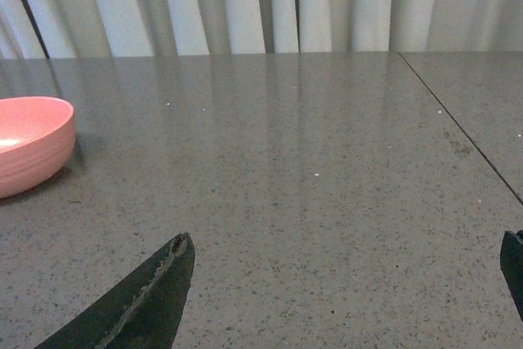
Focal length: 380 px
- the deep pale-pink matte bowl at 36,123 side relative to gripper (left/right): Left.
- range to the deep pale-pink matte bowl at 36,123: 40 centimeters.
